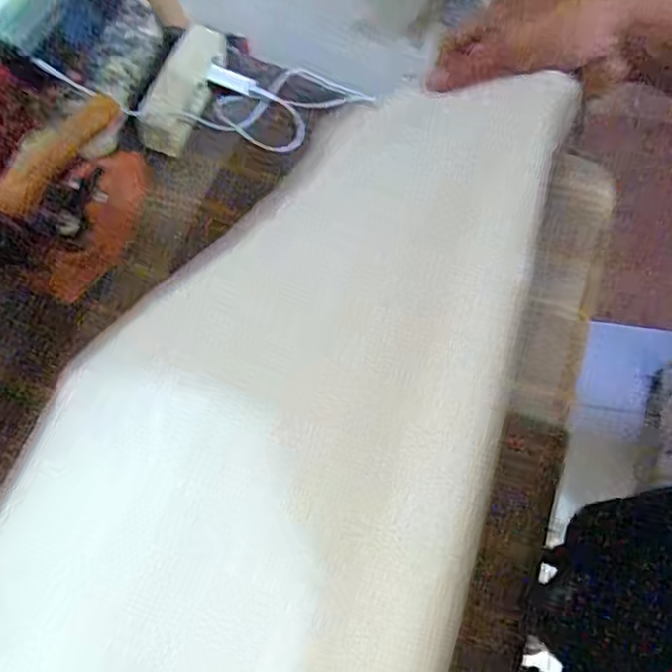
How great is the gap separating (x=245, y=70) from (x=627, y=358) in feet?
3.754

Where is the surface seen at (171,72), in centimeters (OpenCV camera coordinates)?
(-19.8, -31.8, 79.3)

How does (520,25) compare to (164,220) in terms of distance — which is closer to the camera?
(520,25)

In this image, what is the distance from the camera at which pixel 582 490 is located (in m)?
1.459

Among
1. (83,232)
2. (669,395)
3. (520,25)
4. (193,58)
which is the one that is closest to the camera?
(520,25)

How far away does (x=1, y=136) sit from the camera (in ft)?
2.332

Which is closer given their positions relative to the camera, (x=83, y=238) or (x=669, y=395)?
(x=83, y=238)

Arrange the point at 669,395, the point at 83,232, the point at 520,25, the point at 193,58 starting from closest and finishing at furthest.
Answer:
the point at 520,25 < the point at 83,232 < the point at 193,58 < the point at 669,395

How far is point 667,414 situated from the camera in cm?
143.1

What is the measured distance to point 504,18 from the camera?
1.508 feet

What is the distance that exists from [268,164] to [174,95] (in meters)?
0.139

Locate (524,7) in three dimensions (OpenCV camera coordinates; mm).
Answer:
(130, -226, 451)

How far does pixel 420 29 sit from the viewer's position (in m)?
0.908

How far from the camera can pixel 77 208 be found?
2.269 feet

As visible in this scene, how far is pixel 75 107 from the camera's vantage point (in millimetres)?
726

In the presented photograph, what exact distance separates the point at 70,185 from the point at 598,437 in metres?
1.261

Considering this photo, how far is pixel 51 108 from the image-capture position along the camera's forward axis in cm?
72.4

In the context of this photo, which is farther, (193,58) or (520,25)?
(193,58)

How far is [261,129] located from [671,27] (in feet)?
2.155

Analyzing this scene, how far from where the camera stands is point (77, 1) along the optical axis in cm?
74.8

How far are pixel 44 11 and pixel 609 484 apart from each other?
139.6 centimetres

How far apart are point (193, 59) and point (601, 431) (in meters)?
1.196

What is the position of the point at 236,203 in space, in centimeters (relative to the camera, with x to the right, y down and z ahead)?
(-11.6, -15.3, 75.3)
